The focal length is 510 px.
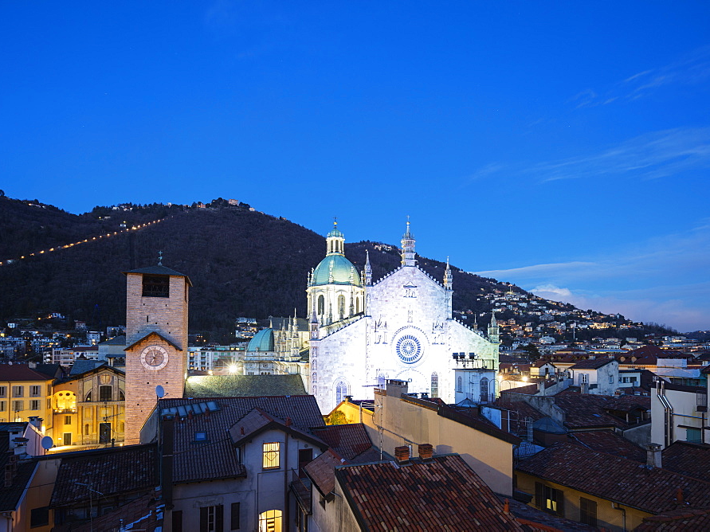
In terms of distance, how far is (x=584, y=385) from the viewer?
150ft

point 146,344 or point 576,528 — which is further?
point 146,344

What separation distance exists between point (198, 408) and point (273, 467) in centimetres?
549

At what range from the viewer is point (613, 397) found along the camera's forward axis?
117 feet

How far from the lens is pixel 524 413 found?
91.3 feet

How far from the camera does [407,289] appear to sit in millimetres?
51837

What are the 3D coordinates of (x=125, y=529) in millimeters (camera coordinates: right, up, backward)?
(-6280, -7219, -13794)

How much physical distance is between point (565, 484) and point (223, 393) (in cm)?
2833

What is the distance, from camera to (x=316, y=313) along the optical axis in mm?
64383

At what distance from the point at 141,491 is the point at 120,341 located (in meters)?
66.0

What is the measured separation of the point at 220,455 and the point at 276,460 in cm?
221

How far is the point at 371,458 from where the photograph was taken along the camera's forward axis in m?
20.3

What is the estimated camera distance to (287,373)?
209ft

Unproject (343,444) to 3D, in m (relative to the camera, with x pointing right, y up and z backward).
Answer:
(-0.51, -8.16, -23.05)

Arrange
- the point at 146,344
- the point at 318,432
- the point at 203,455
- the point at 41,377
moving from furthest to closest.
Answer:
the point at 41,377 > the point at 146,344 > the point at 318,432 > the point at 203,455

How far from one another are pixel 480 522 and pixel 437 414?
6.19m

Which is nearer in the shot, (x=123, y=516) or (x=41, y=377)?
(x=123, y=516)

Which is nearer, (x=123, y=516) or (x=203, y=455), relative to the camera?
(x=123, y=516)

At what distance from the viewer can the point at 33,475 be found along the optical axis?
57.0ft

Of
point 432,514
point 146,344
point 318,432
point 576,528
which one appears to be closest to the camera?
point 432,514

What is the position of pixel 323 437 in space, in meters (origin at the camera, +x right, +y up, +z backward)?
(-1.45, -7.81, -22.96)

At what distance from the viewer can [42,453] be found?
26288 millimetres

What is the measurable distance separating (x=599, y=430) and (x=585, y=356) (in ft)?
182
